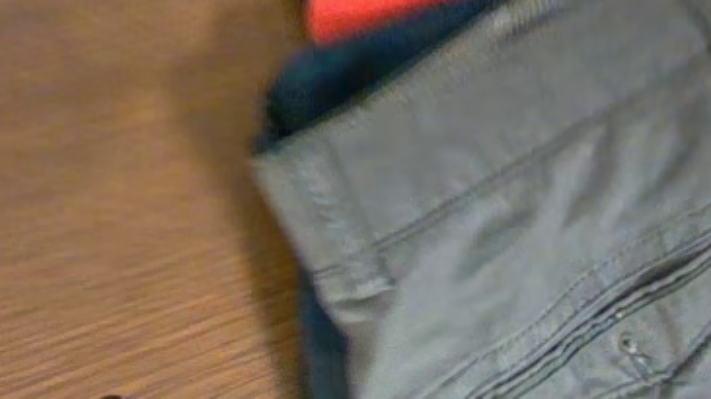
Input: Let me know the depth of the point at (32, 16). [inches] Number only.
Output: 9.1
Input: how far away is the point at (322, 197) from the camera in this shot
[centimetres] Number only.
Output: 18.2
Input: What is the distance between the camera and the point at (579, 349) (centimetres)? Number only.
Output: 20.2
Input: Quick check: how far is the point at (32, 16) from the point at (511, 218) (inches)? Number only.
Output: 7.0
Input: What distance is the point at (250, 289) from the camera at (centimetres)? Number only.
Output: 22.8
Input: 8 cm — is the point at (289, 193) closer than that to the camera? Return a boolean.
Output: false
